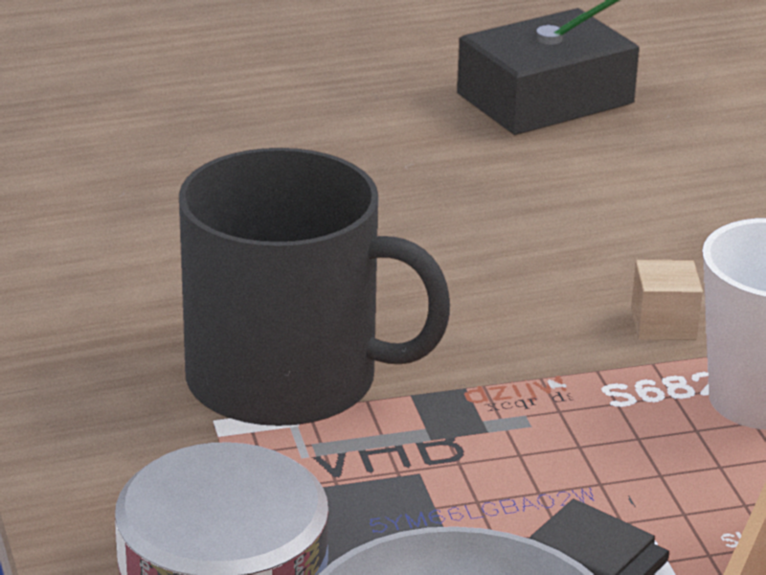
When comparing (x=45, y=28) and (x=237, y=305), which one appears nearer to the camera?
(x=237, y=305)

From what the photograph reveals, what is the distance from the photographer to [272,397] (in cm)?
91.3

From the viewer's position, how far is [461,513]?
0.871m

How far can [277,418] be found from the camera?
0.919 meters

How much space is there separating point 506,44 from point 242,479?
16.81 inches

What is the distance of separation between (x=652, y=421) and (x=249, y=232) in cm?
20.7

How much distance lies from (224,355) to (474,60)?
1.105 ft

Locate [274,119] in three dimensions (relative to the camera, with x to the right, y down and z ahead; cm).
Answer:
(-6.3, -9.7, 118.0)

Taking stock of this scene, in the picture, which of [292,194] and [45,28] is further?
[45,28]

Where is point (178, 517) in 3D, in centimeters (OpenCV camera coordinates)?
(-8.1, 9.1, 80.8)

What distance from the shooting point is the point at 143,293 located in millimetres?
1017

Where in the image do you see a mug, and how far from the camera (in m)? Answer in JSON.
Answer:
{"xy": [289, 297], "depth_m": 0.886}

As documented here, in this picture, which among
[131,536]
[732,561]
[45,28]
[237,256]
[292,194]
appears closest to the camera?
[732,561]

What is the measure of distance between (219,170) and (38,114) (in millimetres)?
276

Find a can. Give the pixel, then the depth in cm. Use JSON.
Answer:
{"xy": [222, 515], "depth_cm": 81.0}

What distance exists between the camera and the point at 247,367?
35.69 inches

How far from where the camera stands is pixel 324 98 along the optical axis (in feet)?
3.951

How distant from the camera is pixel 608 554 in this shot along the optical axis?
0.831m

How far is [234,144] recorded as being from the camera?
1153mm
